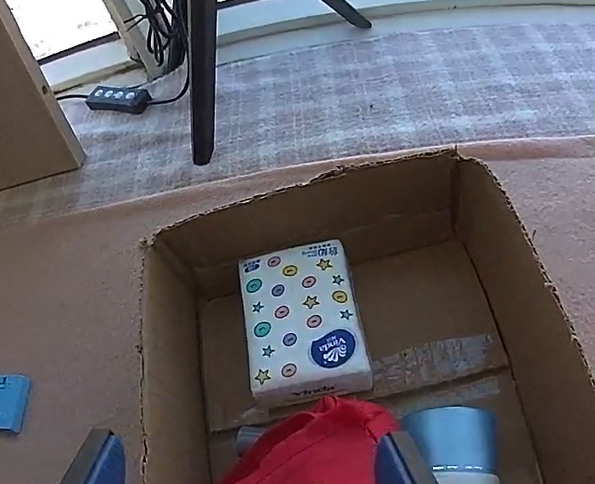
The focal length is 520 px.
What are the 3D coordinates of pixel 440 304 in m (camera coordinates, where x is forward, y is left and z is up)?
(0.261, -0.074, -0.031)

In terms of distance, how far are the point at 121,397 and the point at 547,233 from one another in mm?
260

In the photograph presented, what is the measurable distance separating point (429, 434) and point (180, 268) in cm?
15.1

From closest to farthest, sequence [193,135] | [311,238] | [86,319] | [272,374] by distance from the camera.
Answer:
[272,374] → [311,238] → [86,319] → [193,135]

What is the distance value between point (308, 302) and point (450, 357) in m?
0.07

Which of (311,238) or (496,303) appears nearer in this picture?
(496,303)

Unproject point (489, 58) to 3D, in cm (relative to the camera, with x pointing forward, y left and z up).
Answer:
(38.2, -15.4, 14.9)

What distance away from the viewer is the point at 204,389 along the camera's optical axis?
26.1cm

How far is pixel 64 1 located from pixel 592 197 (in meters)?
0.48

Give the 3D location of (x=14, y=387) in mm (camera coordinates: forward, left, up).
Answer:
(282, 175, -87)

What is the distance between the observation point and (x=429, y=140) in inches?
13.28

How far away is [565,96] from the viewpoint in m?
0.34

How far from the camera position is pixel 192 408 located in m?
0.24

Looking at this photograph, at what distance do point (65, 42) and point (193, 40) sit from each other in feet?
0.79

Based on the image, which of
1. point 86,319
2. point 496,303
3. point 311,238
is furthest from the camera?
point 86,319

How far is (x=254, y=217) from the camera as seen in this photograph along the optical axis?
10.10 inches

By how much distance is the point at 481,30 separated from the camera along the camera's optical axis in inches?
15.95

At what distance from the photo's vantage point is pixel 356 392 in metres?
0.24

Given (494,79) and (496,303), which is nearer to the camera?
(496,303)

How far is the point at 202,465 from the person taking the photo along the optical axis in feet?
0.75

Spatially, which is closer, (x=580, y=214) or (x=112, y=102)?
(x=580, y=214)

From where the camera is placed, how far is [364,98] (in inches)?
14.92

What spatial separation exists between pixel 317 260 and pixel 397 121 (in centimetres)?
15.0
